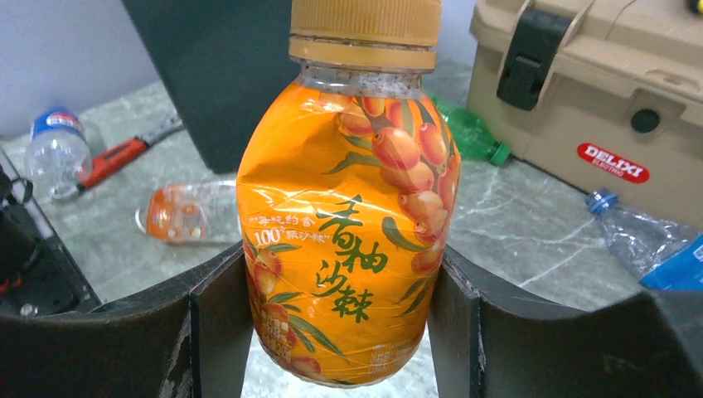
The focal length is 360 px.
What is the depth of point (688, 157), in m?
0.36
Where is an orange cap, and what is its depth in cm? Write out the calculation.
Location: (340, 28)
Edge pixels: (291, 29), (437, 35)
Size in pixels = sqrt((437 - 291)^2 + (35 - 29)^2) = 146 px
True size ≈ 3.6 cm
Depth = focal length * true size / size in pixels = 360 * 3.6 / 146 = 8.9 cm
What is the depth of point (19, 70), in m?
0.54
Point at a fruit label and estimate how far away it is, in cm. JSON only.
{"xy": [347, 176], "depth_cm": 9.0}
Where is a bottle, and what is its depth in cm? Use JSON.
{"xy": [655, 245], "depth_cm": 38.1}
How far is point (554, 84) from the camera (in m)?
0.41
